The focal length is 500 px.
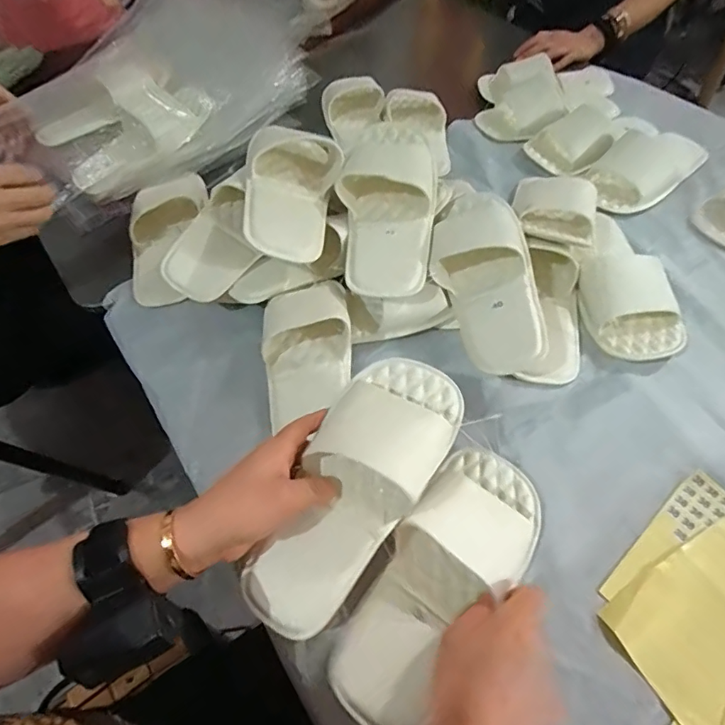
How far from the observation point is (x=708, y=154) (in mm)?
744

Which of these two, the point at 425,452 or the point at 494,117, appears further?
the point at 494,117

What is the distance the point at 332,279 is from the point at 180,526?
0.33 metres

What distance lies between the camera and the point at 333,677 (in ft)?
1.22

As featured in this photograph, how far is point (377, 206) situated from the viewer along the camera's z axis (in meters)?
0.60

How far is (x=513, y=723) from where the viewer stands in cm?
31.3

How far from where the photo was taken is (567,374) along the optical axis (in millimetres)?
528

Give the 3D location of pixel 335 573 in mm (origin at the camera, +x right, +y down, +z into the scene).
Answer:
(-21, 162, 386)

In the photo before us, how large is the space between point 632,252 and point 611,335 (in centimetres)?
11.4

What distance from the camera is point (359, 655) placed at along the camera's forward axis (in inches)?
14.91

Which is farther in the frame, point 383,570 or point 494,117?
point 494,117

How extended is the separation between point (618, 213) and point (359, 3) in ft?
2.54

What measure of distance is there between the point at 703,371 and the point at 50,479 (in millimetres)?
1351

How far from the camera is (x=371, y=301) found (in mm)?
580

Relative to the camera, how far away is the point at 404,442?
406mm

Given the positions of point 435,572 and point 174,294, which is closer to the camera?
point 435,572

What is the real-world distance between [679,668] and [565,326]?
32.5cm

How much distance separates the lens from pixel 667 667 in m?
0.38

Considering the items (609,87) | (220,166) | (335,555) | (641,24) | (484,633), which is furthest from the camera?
(641,24)

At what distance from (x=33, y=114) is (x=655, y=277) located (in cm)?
91.9

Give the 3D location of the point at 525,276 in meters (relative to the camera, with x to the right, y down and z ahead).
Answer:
(0.170, -0.090, 0.520)

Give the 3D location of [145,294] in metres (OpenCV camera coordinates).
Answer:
(-0.274, -0.086, 0.627)

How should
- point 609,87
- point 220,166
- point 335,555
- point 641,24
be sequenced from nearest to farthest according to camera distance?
1. point 335,555
2. point 220,166
3. point 609,87
4. point 641,24
